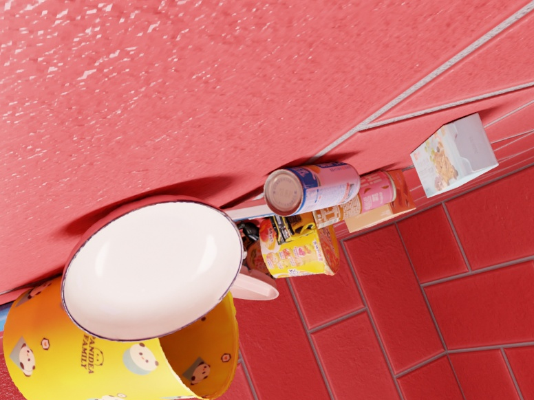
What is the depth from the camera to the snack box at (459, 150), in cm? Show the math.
Opposite edges: (415, 169), (489, 140)
Physical span across the view ≈ 11.1 cm
Span in the image = sqrt((489 - 415)^2 + (169 - 140)^2) = 79 px
Focal length ≈ 630 px
Depth = focal length * physical span / span in the image = 630 * 11.1 / 79 = 88.5 cm
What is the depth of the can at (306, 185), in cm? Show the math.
Opposite edges: (263, 195), (360, 181)
Physical span across the view ≈ 11.4 cm
Span in the image = sqrt((360 - 263)^2 + (195 - 181)^2) = 98 px
Depth = focal length * physical span / span in the image = 630 * 11.4 / 98 = 73.3 cm
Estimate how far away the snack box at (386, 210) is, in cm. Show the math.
Opposite edges: (344, 221), (410, 193)
Physical span across the view ≈ 12.7 cm
Span in the image = sqrt((410 - 344)^2 + (221 - 193)^2) = 72 px
Depth = focal length * physical span / span in the image = 630 * 12.7 / 72 = 111.1 cm
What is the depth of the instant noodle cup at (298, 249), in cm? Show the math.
Opposite edges: (260, 248), (339, 248)
Physical span across the view ≈ 13.9 cm
Span in the image = 339 - 260 = 79 px
Depth = focal length * physical span / span in the image = 630 * 13.9 / 79 = 110.8 cm
